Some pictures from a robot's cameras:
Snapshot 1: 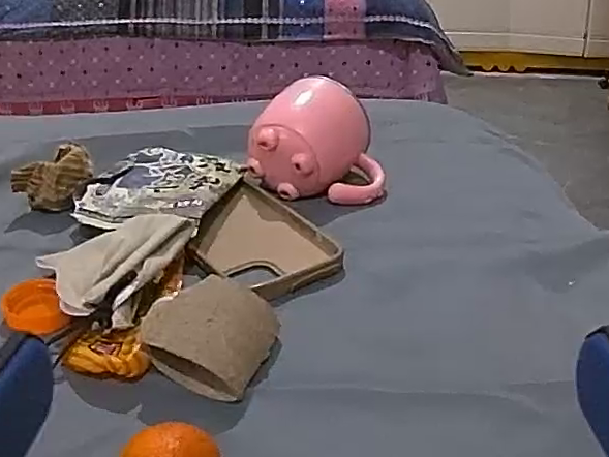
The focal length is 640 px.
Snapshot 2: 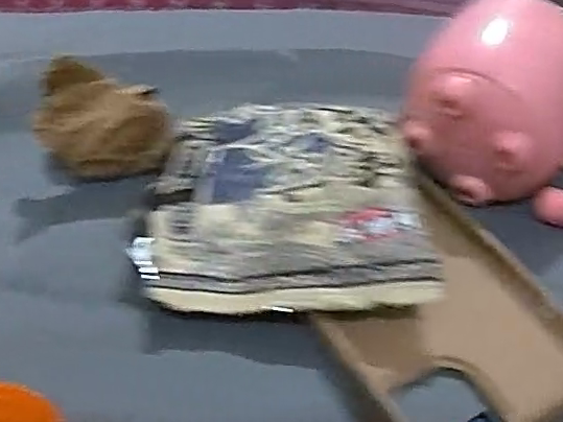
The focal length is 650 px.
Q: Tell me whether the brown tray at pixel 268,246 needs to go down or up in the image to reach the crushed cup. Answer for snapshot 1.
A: Down
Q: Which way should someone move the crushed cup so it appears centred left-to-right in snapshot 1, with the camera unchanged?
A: Right
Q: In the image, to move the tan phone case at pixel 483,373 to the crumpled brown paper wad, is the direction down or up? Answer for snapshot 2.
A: Up
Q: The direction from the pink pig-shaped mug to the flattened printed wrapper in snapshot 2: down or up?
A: Down
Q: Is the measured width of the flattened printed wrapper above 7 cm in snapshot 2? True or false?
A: True
